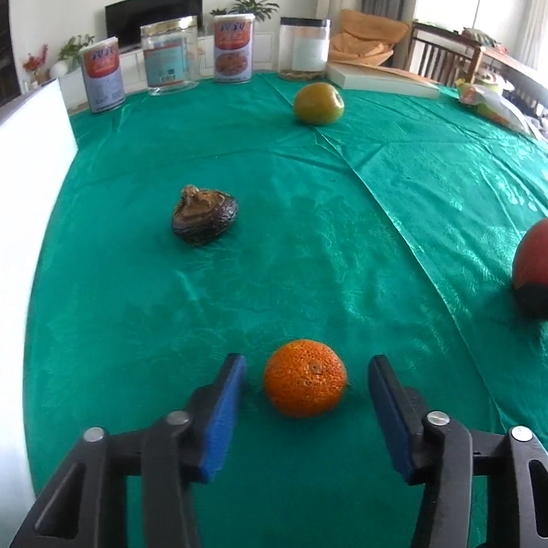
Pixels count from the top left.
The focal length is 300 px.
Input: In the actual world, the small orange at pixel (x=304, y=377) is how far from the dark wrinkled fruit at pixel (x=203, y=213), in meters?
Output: 0.10 meters
